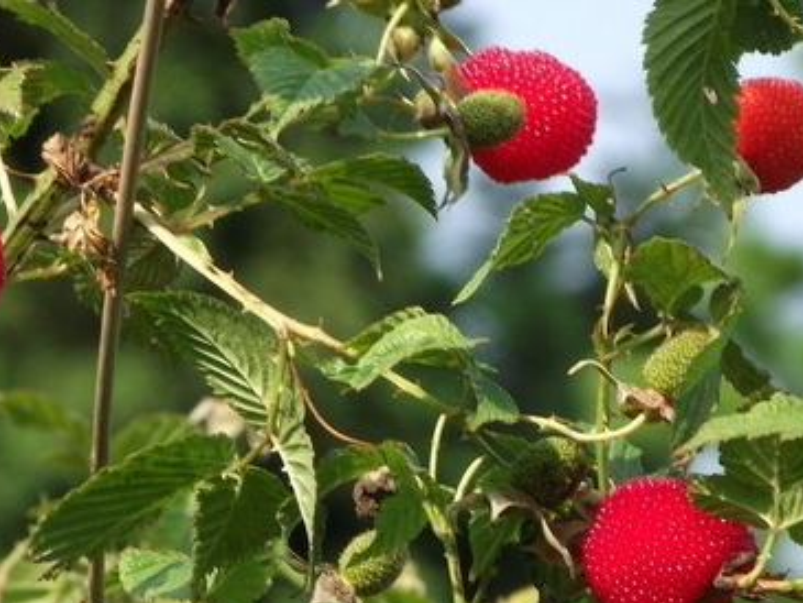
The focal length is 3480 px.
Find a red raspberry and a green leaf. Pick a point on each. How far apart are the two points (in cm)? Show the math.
Red raspberry: pixel (658, 553), depth ≈ 46.8 cm
Green leaf: pixel (786, 423), depth ≈ 46.0 cm
Offset across the image ≈ 2.4 cm
Depth offset = 46.8 - 46.0 = 0.8 cm
Total distance = √(offset across the image² + depth offset²) = √(2.4² + 0.8²) = 2.5 cm
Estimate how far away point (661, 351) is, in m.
0.492
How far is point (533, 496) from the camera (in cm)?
48.5
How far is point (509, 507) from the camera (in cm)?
48.2
